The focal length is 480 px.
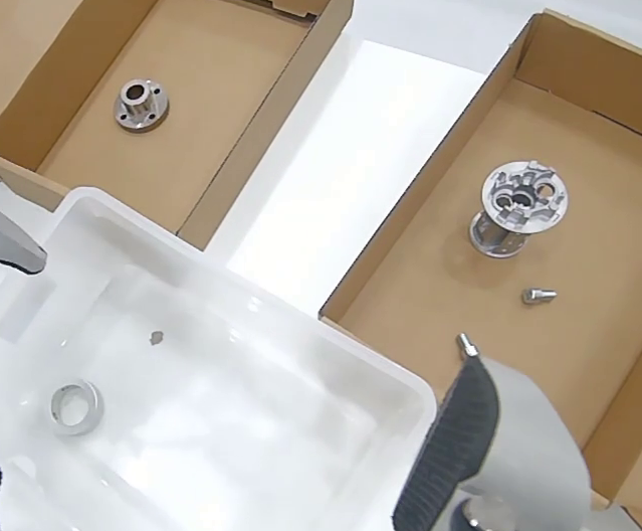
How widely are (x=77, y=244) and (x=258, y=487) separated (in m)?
0.24

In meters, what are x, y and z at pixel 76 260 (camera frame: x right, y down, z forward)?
(-0.202, -0.003, 0.378)

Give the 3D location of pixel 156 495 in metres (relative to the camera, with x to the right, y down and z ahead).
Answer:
(-0.130, 0.184, 0.349)

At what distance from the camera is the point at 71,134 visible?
18.38 inches

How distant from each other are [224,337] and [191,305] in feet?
0.14

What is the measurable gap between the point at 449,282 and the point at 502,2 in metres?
1.07

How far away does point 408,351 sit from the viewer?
39.5 cm

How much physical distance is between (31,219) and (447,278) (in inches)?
15.01

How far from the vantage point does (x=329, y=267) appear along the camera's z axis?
0.42m

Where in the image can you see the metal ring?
(73, 409)

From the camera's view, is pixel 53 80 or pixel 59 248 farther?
pixel 53 80

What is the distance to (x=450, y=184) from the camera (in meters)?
0.45

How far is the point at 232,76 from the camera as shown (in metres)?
0.49

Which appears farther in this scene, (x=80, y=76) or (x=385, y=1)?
(x=385, y=1)

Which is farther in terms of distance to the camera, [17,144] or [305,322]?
[17,144]

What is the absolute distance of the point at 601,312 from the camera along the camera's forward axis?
408 mm

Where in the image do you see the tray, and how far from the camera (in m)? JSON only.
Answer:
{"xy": [4, 284], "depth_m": 0.321}

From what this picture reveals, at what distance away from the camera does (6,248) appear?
237 mm

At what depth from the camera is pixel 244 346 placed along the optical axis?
0.40 m
